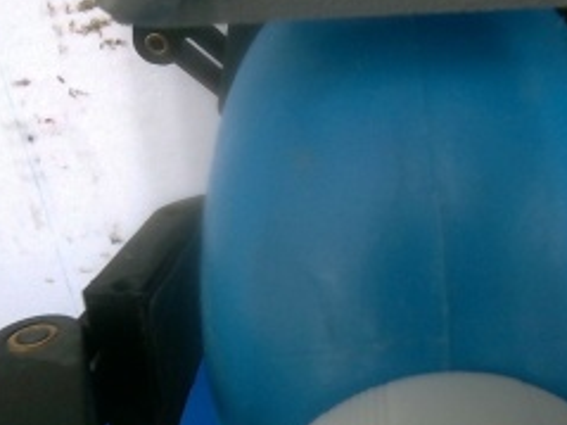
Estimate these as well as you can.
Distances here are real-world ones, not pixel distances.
- Quick check: how far is the point at <145, 281> from the point at <39, 146>?
- 10.6 inches.
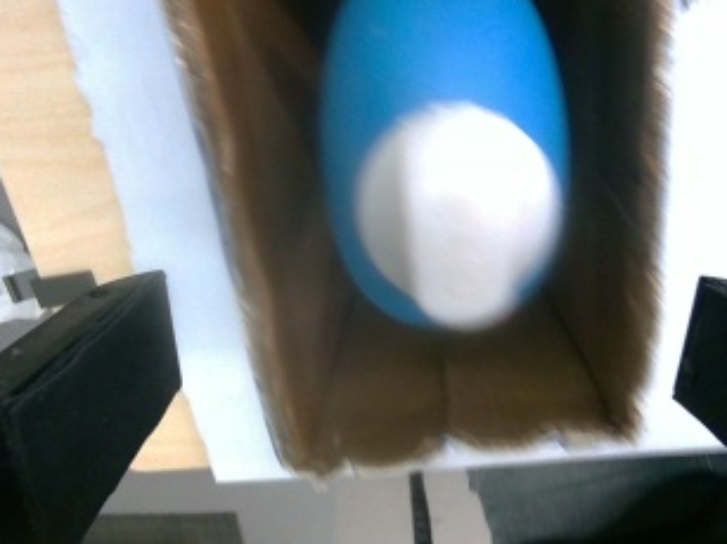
- Quick check: how far is the point at <150, 60> from the point at <671, 379>?
- 13.4 inches.
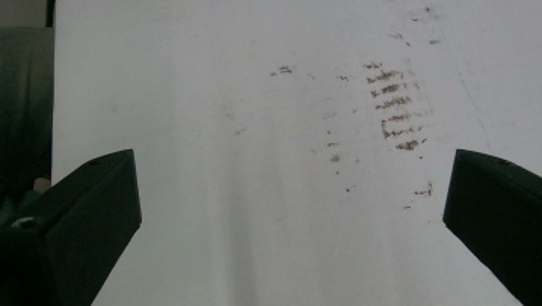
- Quick check: how far is the point at <295, 247> from the point at <375, 97>?
- 4.9 inches.
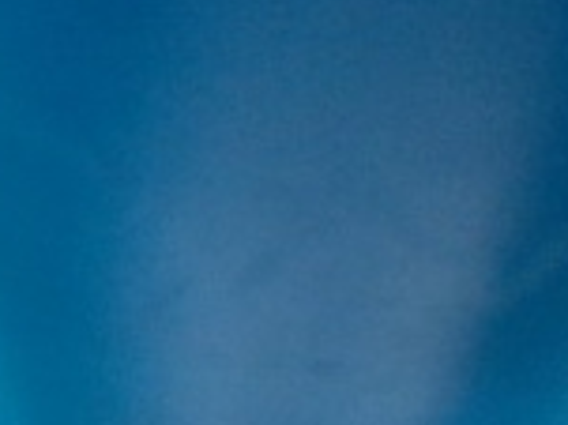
- Quick check: how far is the point at <490, 69> from the point at <227, 419>?
- 1.1 inches.
